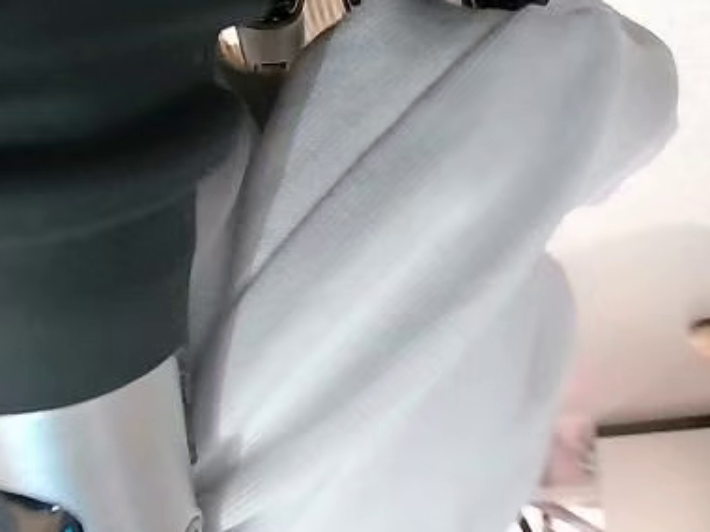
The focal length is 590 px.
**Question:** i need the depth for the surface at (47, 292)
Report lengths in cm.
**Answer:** 7.9 centimeters

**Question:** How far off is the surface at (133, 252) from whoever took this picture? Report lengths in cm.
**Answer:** 8.3 centimeters

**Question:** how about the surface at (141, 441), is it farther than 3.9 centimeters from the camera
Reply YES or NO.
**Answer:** YES

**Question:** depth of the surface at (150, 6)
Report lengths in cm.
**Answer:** 8.4 centimeters

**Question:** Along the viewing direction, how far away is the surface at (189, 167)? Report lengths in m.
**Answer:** 0.084 meters

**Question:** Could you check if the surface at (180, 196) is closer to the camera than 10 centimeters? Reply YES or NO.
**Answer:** YES

